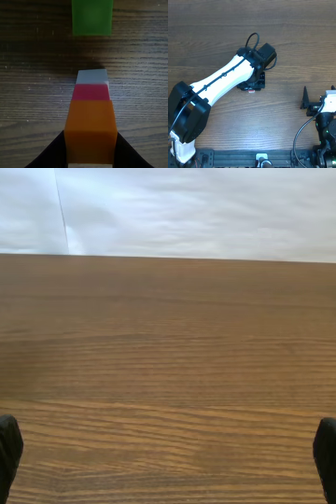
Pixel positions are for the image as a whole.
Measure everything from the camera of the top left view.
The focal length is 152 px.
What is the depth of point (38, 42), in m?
0.130
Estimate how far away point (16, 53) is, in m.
0.134
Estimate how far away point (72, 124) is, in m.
0.079
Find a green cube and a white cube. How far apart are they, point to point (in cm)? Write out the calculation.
Green cube: at (92, 17), depth ≈ 9.7 cm
White cube: at (92, 76), depth ≈ 12.7 cm
Difference in the image plane ≈ 3.6 cm
Depth difference = 12.7 − 9.7 = 3.0 cm
Distance = √(difference in the image plane² + depth difference²) = √(3.6² + 3.0²) = 4.7 cm
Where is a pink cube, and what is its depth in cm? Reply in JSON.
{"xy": [91, 91], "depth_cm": 10.5}
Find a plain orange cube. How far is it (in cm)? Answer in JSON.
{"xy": [91, 118], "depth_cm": 8.2}
